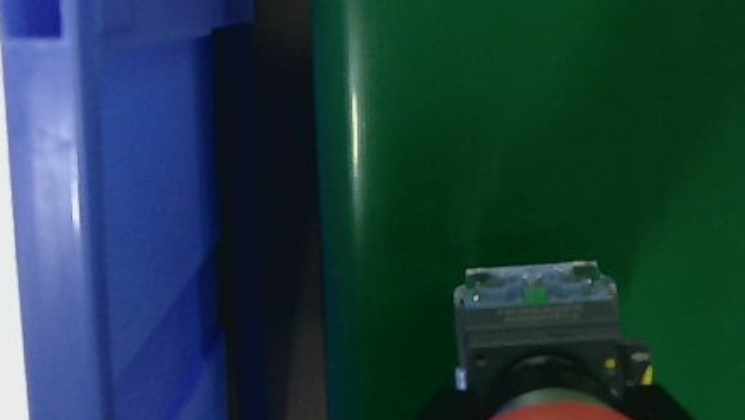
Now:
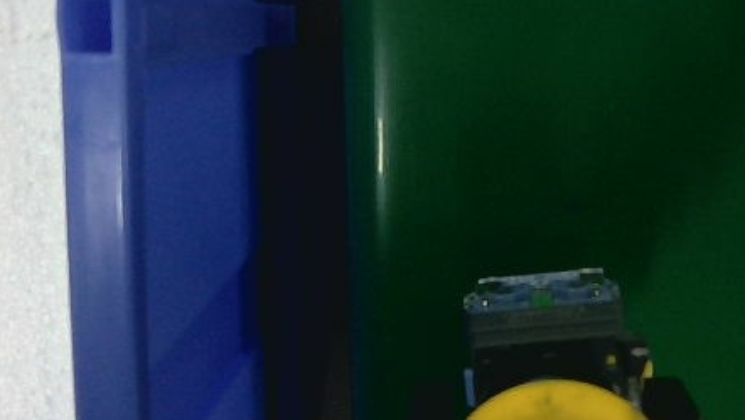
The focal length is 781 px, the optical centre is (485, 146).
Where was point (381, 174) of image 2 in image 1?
[357, 163]
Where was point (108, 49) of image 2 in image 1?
[57, 33]
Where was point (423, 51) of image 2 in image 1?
[402, 29]
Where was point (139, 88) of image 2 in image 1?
[93, 77]
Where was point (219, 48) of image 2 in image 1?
[178, 28]
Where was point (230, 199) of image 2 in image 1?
[190, 192]
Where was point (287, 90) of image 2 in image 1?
[246, 71]
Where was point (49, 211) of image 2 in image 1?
out of view
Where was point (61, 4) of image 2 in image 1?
out of view
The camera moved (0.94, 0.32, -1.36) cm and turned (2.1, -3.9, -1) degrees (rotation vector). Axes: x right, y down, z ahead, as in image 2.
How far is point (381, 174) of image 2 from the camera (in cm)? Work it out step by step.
Same point in image 1: (357, 163)
Lens distortion: small
With the camera's turn undone = (357, 163) rotated by (-2.1, 3.9, 1) degrees = (410, 190)
Disparity in x = 410 - 381 = 29 px
Pixels from centre = 410 - 485 = -75 px
Depth = (focal length * move right - pixels from centre * move ahead) / disparity = (781 * 0.94 - (-75) * (-1.36)) / 29 = (734.14 - 102) / 29 = 632.14 / 29 = 21.8 cm
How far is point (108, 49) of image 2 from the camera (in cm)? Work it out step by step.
Same point in image 1: (57, 33)
Lens distortion: small
With the camera's turn undone = (57, 33) rotated by (-2.1, 3.9, 1) degrees = (127, 59)
Disparity in x = 127 - 108 = 19 px
Pixels from centre = 127 - 485 = -358 px
Depth = (focal length * move right - pixels from centre * move ahead) / disparity = (781 * 0.94 - (-358) * (-1.36)) / 19 = (734.14 - 486.88) / 19 = 247.26 / 19 = 13.0 cm
